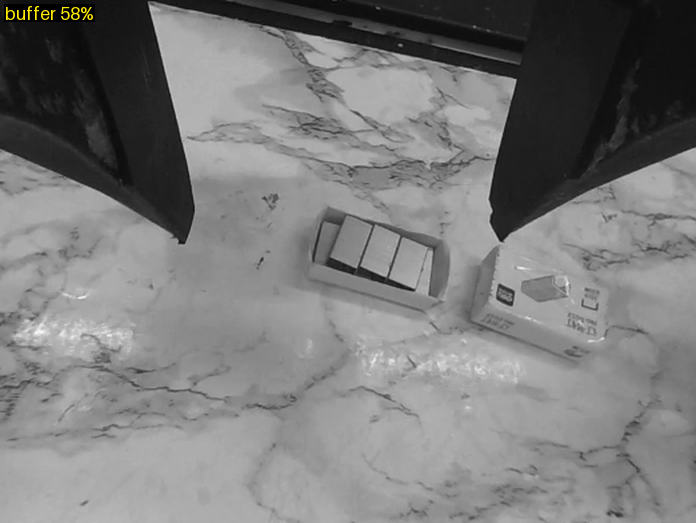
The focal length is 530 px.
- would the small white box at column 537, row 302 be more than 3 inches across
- No.
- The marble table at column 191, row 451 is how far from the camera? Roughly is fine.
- 7 inches.
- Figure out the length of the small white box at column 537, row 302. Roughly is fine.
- 2 inches.
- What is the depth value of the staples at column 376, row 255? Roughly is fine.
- 9 inches.
